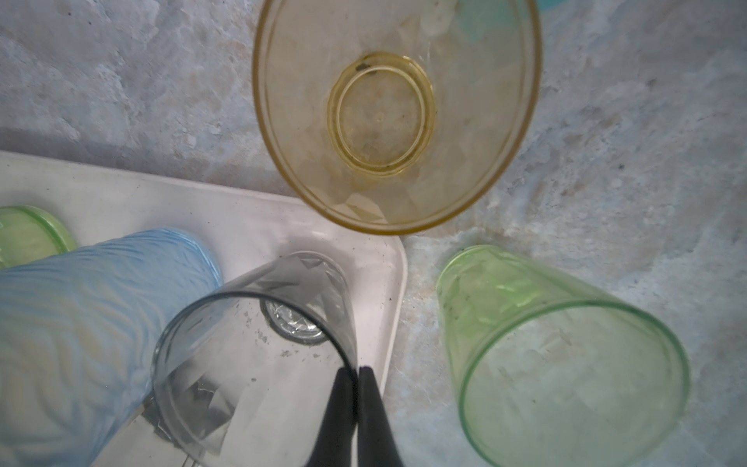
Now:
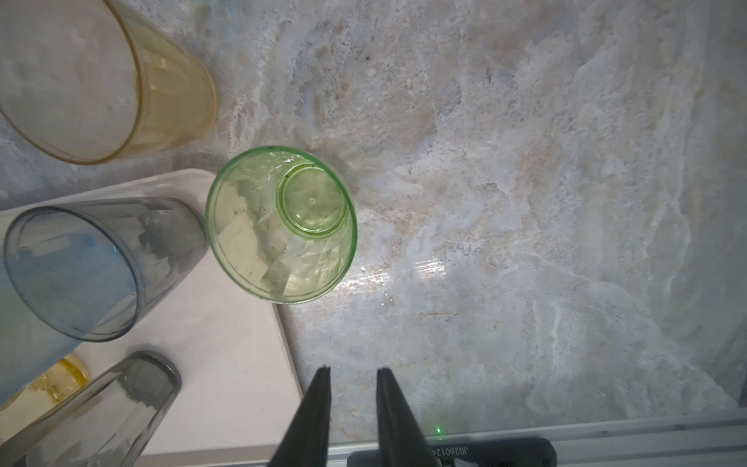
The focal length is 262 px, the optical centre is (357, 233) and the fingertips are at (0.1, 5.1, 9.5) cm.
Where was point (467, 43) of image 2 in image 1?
[733, 196]
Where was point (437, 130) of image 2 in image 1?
[651, 270]
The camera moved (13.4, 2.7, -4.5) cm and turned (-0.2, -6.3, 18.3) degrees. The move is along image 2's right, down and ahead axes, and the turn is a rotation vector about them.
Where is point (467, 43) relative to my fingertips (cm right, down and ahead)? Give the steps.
Same point in image 1: (733, 196)
Lens distortion: small
Corrected for the turn = (733, 196) rotated by (0.2, 6.3, -18.3) degrees = (799, 45)
Parallax in x = 799 - 467 = 332 px
Pixels from centre = 799 - 357 = 442 px
Depth = (focal length × move right - pixels from centre × move ahead) / parallax = (262 × 13.4 - 442 × (-4.5)) / 332 = (3510.8 - (-1989)) / 332 = 5499.8 / 332 = 16.6 cm
Right of the camera ≈ 7.0 cm
Down from the camera ≈ -11.3 cm
From the fingertips = (right, down, depth) - fingertips = (7.0, -11.3, 16.6) - (0.1, 5.1, 9.5) = (6.9, -16.4, 7.1) cm
Would the fingertips close on that exact spot? no
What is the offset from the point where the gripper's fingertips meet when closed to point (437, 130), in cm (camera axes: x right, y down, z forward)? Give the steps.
Same point in image 1: (651, 270)
Lens distortion: small
Corrected for the turn = (651, 270) rotated by (0.2, 6.3, -18.3) degrees = (721, 161)
Parallax in x = 721 - 437 = 284 px
Pixels from centre = 721 - 357 = 364 px
Depth = (focal length × move right - pixels from centre × move ahead) / parallax = (262 × 13.4 - 364 × (-4.5)) / 284 = (3510.8 - (-1638)) / 284 = 5148.8 / 284 = 18.1 cm
Right of the camera ≈ 5.6 cm
Down from the camera ≈ -6.6 cm
From the fingertips = (right, down, depth) - fingertips = (5.6, -6.6, 18.1) - (0.1, 5.1, 9.5) = (5.5, -11.7, 8.6) cm
Would the fingertips close on that exact spot? no
